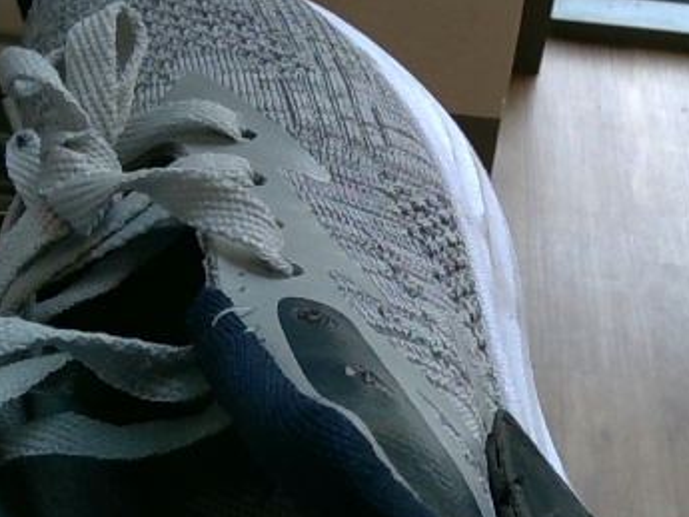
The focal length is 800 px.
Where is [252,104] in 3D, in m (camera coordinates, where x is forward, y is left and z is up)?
(0.135, 0.015, 0.026)

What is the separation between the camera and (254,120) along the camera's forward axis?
0.428 ft

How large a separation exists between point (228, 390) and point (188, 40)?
96mm

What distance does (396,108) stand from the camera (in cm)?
14.2

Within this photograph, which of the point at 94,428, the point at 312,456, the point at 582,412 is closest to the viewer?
the point at 312,456

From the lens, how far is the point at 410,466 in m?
0.07

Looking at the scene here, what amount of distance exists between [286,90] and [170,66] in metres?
0.02

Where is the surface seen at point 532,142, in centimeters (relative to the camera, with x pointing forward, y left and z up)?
(87.6, -21.0, 13.0)

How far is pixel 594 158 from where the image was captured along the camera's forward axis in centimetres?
86.0

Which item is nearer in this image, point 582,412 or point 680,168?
point 582,412

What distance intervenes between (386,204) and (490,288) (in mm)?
21

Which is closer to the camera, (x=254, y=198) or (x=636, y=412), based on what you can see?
(x=254, y=198)

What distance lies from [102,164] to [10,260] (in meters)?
0.02

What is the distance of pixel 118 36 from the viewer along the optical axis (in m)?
0.14

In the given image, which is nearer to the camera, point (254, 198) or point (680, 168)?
point (254, 198)

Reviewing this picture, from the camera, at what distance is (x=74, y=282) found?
10.6cm

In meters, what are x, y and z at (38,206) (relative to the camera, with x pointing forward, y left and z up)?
(0.108, 0.040, 0.007)

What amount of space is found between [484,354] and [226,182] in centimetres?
4.0

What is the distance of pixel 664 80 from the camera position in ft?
3.23

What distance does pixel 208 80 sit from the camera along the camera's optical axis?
0.458 ft

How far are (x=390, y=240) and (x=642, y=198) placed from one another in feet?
2.52

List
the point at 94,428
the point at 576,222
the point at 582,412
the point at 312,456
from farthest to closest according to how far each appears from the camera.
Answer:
the point at 576,222, the point at 582,412, the point at 94,428, the point at 312,456

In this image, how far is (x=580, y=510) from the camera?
76mm
